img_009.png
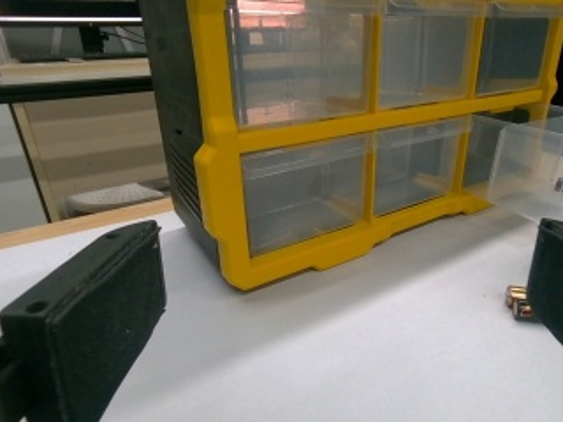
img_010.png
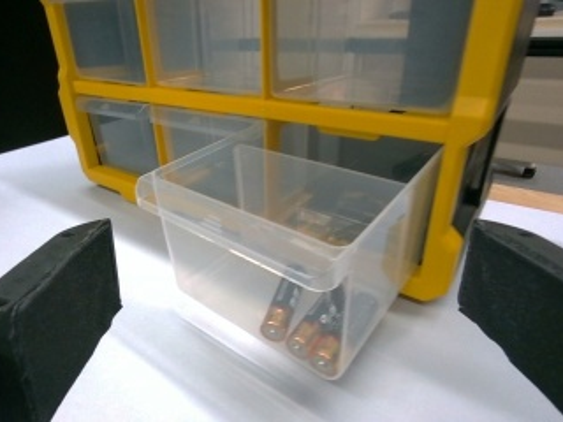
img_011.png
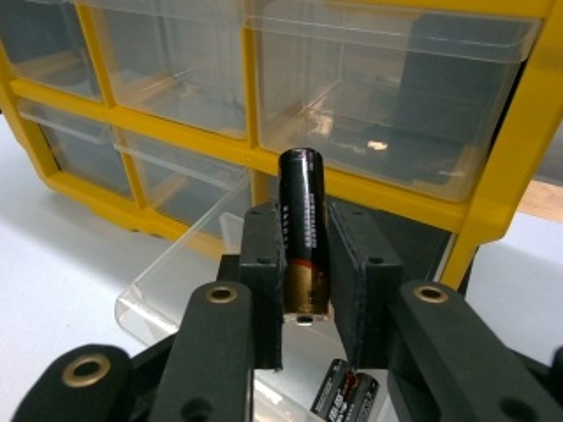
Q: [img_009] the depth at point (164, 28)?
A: That's 26.4 cm.
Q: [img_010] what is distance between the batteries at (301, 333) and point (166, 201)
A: approx 8.9 cm
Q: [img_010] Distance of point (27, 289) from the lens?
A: 6.2 cm, roughly.
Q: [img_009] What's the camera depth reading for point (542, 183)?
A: 30.9 cm from the camera.
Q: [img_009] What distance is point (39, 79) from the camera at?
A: Estimated at 108.9 cm.
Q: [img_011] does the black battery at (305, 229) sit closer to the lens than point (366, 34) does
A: yep
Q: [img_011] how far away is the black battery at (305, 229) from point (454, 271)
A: Roughly 13.5 cm.
